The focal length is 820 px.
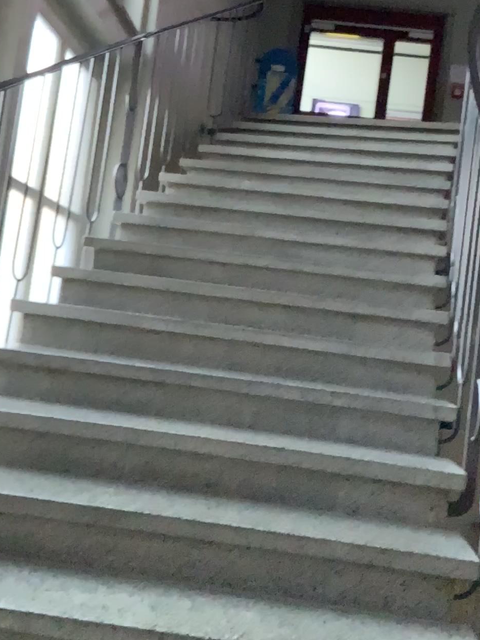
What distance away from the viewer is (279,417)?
259 centimetres

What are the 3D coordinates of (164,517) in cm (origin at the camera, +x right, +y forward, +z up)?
(-19, 206, -49)

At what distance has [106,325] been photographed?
307cm

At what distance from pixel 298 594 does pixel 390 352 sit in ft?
3.94

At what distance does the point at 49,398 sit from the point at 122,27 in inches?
100

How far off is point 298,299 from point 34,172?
1.17 metres

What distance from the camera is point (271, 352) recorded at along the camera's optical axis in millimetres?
2952

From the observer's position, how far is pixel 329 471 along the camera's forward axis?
2.32 meters

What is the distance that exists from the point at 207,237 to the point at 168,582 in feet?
6.97

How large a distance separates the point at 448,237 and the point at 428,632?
2.17 m

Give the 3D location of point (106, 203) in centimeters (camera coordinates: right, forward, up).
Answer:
(-64, 399, 57)

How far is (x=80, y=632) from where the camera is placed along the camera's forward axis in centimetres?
175

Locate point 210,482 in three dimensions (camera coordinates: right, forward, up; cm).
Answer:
(-8, 234, -46)

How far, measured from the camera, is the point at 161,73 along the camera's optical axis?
15.4 feet

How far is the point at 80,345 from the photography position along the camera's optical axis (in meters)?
3.01

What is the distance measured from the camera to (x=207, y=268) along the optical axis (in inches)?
140

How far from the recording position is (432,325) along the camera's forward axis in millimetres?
3185
